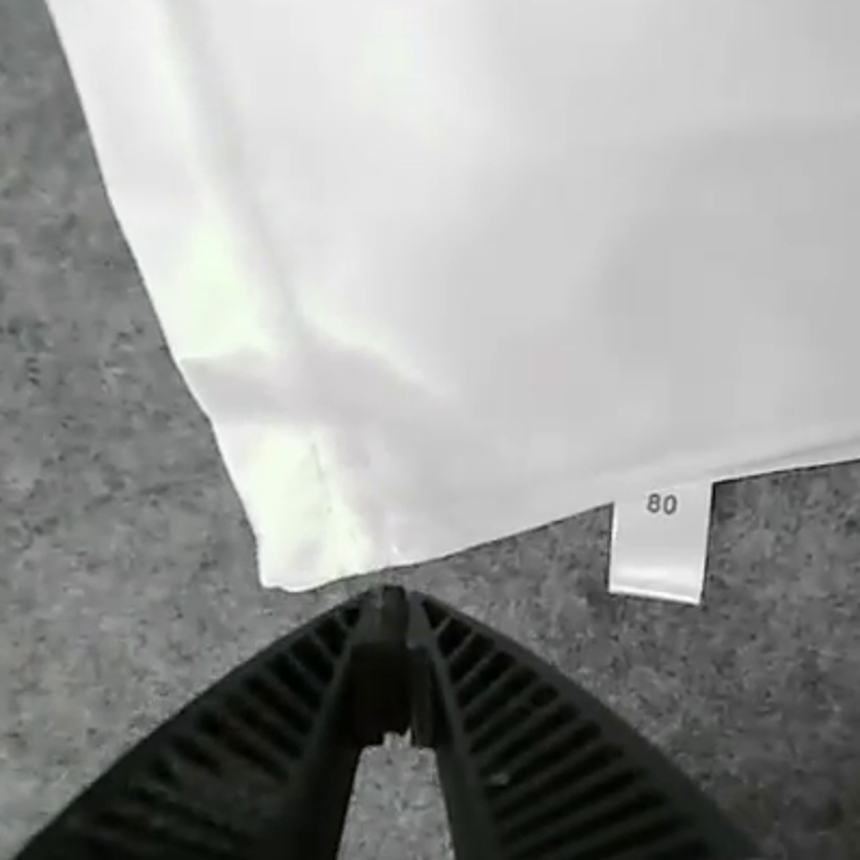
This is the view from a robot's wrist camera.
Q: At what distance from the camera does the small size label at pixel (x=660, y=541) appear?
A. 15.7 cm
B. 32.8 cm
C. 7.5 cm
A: A
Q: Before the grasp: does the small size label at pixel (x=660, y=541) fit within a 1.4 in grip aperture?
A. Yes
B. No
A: A
